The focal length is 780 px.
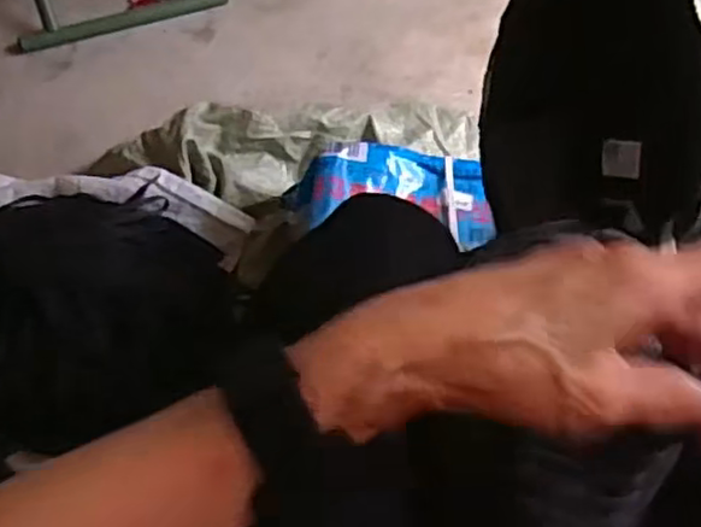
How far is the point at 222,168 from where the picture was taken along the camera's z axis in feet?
3.040

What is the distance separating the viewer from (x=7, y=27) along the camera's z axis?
1166 mm

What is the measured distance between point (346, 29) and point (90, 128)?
402mm

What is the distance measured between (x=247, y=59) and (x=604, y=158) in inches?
27.68

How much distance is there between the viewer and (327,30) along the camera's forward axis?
46.04 inches

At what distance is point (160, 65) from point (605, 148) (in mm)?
764

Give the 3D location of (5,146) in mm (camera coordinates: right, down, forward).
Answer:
(-465, -159, 1050)

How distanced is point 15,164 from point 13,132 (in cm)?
6.2

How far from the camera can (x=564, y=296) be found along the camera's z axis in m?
0.252

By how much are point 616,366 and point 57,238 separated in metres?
0.721

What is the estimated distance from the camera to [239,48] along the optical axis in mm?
1142

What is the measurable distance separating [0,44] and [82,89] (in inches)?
6.32

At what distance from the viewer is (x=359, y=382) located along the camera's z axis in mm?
236

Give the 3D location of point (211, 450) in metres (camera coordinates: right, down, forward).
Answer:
(-0.040, 0.054, 0.231)

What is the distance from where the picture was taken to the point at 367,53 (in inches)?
44.95

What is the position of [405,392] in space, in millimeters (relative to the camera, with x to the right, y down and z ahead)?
(17, 39, 240)

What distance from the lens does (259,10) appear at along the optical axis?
1.188m

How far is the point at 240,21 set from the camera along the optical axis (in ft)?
3.842
